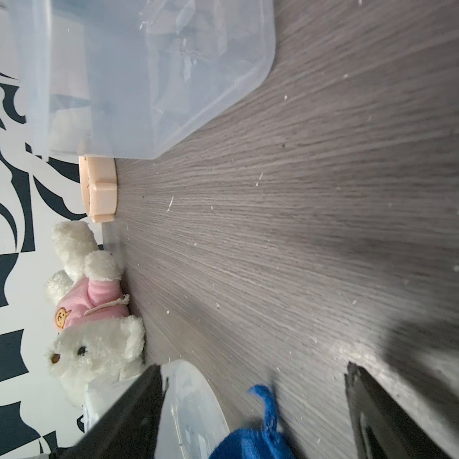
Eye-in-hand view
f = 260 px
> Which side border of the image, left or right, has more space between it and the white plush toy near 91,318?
Right
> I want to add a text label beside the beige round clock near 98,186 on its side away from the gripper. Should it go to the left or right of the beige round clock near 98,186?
Left
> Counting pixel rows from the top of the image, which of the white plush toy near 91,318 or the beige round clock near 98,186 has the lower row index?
The beige round clock
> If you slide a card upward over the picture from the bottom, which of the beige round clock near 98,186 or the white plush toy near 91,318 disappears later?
The beige round clock
